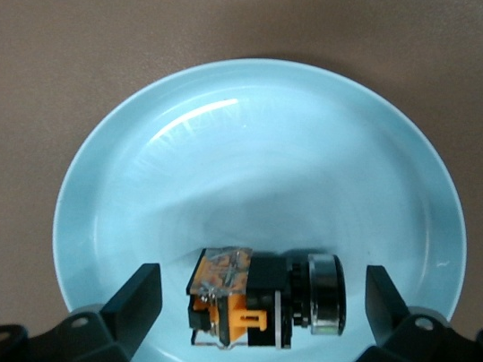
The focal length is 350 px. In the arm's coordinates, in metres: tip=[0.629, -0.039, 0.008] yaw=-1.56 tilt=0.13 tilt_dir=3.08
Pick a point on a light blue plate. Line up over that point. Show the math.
Light blue plate: at (257, 153)
Where the gripper would land: (263, 283)
Offset right in the image ≈ -0.001 m
Offset up in the image ≈ 0.062 m
Image right, in the arm's axes = (cos(yaw), sin(yaw)) = (cos(-1.56), sin(-1.56)) = (0.011, -1.000)
Image up, in the arm's axes = (-sin(yaw), cos(yaw)) = (1.000, 0.011)
Move = offset right × image right + offset up × image up = -0.001 × (0.011, -1.000) + 0.062 × (1.000, 0.011) = (0.062, 0.002) m
Target = tip + move = (0.629, -0.039) + (0.062, 0.002) = (0.691, -0.037) m
Length of the move = √(0.062² + 0.002²) = 0.062 m
Lined up before the move (within 0.02 m)? 0.062 ≥ 0.02, so no
